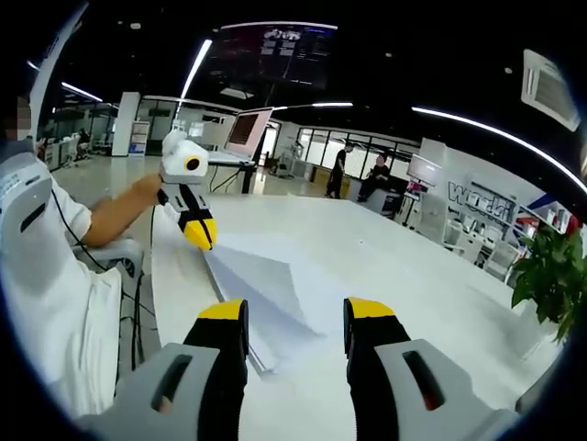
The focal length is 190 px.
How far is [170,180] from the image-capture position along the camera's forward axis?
262 mm

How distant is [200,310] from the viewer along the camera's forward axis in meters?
0.23

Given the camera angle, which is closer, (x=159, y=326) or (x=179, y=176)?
(x=159, y=326)

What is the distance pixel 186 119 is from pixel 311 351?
6313 millimetres

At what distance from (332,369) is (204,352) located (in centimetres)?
20.8

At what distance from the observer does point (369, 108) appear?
12.975ft

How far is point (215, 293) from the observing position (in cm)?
26.9

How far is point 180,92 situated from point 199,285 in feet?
20.05

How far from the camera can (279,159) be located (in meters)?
5.08

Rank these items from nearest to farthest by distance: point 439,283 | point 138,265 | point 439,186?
point 138,265 < point 439,283 < point 439,186

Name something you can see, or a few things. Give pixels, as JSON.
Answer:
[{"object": "sheet", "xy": [265, 280]}]

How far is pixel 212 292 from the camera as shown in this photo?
0.27 meters

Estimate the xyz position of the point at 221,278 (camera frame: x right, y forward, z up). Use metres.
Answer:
(-0.123, 0.300, -0.103)

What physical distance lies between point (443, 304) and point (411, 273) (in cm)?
15.5

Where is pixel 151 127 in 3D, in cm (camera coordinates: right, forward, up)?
(-434.7, 422.5, 276.9)

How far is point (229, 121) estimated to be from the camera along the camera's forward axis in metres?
4.96

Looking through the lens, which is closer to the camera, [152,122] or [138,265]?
[138,265]

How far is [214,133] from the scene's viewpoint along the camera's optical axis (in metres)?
4.96
